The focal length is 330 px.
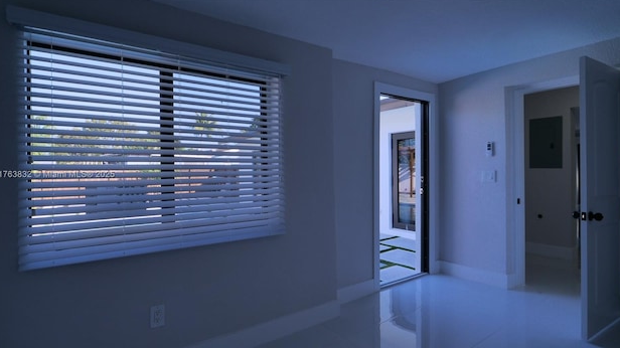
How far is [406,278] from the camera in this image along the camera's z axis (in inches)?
154

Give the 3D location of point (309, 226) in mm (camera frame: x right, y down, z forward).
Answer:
(-4, 447, 2792)

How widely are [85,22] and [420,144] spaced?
11.5 feet

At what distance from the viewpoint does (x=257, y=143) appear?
247 centimetres

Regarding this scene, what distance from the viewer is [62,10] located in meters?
1.82

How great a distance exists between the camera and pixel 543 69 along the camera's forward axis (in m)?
3.22

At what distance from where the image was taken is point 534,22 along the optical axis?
244 cm

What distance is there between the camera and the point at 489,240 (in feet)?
12.0

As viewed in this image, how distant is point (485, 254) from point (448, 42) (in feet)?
7.69

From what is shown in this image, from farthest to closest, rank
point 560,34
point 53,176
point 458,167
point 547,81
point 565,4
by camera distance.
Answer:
1. point 458,167
2. point 547,81
3. point 560,34
4. point 565,4
5. point 53,176

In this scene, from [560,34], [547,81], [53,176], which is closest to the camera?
[53,176]

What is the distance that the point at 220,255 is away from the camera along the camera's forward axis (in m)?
2.34

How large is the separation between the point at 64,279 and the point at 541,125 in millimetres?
5789

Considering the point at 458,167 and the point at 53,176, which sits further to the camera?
the point at 458,167

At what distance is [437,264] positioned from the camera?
4.14 m

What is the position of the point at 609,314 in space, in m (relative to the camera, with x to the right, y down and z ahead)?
(2.36, 1.11, 2.62)

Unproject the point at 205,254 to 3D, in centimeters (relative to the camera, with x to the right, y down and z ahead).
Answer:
(-72, 56, 228)

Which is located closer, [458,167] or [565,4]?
[565,4]

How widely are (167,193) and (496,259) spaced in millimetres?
3392

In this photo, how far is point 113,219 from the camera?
1.95 metres

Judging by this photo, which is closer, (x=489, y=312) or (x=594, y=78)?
(x=594, y=78)

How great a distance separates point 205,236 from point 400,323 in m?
1.78

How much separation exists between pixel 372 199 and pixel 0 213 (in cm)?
287
